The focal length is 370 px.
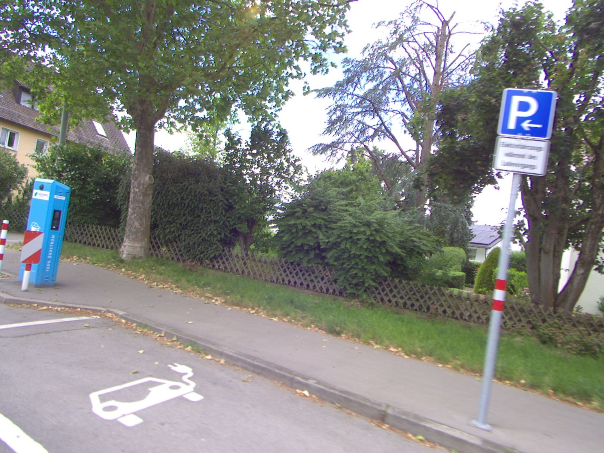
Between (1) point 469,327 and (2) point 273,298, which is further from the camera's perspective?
(1) point 469,327

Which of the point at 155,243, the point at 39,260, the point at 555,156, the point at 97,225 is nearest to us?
the point at 555,156

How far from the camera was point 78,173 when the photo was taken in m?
12.4

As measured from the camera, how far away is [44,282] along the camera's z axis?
6304 millimetres

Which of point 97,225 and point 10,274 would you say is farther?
point 97,225

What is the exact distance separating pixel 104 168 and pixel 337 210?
7830mm

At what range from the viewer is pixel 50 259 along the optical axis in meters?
6.31

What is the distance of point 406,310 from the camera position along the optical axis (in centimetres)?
954

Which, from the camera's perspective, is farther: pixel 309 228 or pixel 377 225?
pixel 309 228

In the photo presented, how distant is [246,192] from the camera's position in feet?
43.1

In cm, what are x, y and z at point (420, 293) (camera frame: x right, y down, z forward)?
(314, 170, 980)

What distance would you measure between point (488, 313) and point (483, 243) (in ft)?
101

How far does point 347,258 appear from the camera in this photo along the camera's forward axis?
32.1 feet

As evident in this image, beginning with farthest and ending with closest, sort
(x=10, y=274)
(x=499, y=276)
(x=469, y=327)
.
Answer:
(x=499, y=276) > (x=469, y=327) > (x=10, y=274)

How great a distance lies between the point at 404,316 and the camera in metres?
8.38

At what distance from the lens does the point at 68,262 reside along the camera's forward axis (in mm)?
9520

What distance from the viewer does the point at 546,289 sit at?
8966mm

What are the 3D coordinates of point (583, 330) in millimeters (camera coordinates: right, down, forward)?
(6144, 2176, 8022)

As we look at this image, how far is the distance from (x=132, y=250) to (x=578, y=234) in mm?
12284

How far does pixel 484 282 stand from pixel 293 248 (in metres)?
14.4

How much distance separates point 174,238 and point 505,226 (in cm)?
1080

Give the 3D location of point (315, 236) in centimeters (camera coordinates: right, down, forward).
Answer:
(37, 28, 1029)

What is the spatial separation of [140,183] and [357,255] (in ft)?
19.3
